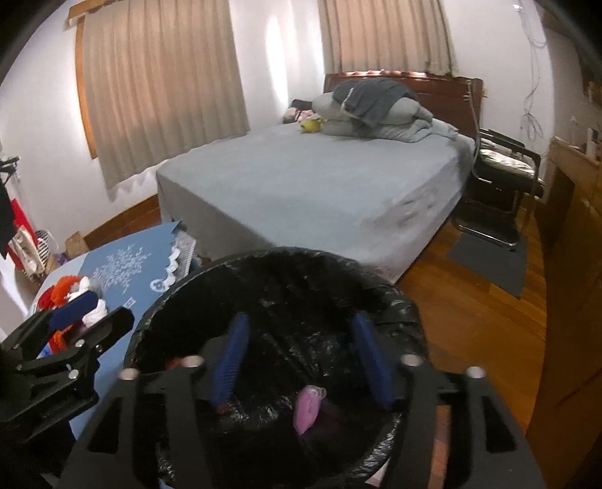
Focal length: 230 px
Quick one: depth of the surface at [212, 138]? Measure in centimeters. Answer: Roughly 208 cm from the viewpoint.
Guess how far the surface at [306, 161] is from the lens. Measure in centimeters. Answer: 91 cm, roughly.
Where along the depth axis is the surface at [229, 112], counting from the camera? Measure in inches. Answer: The camera is 81 in from the surface at [229, 112].
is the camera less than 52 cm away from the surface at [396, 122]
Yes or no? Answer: No.
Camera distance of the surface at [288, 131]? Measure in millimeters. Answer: 1721 mm.
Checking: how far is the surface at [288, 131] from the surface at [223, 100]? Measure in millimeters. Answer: About 963 mm apart.
